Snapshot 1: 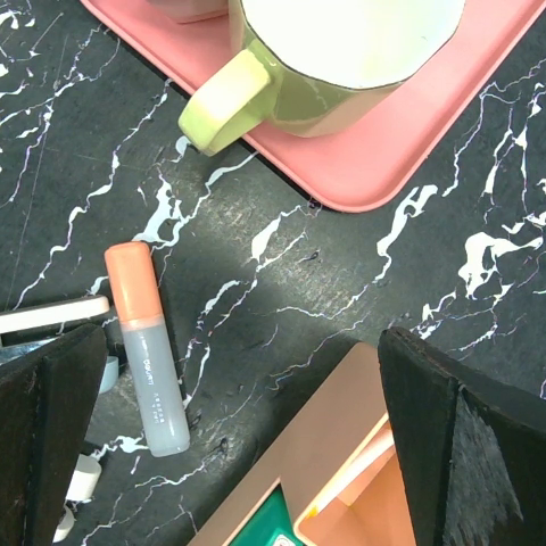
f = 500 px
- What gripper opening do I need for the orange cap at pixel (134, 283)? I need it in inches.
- 0.9 in
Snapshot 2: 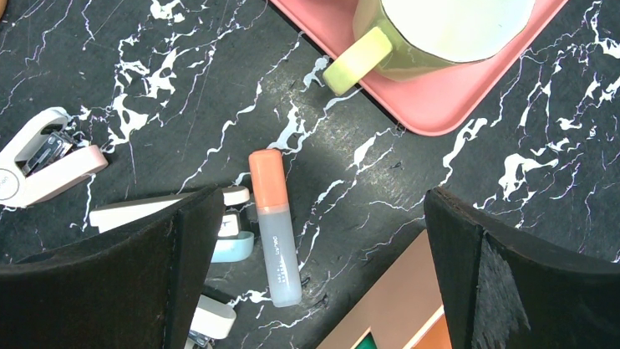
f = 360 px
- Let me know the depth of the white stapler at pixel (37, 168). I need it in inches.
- 9.4 in
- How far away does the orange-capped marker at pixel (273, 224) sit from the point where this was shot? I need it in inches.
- 10.4 in
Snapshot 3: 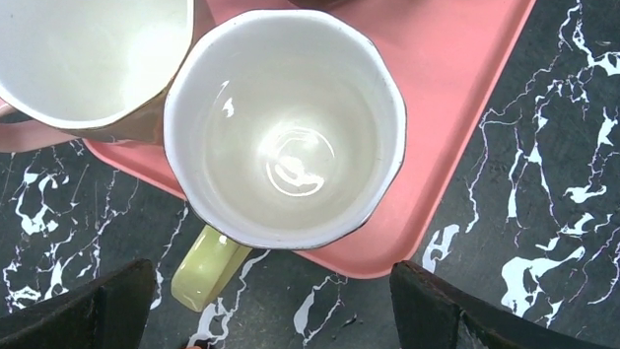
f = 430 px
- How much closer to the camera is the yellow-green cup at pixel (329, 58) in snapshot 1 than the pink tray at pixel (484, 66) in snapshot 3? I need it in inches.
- 3.1 in
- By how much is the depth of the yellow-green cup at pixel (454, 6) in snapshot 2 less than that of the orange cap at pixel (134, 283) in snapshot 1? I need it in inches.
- 3.4 in
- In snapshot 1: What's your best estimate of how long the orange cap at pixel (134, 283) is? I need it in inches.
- 1.6 in
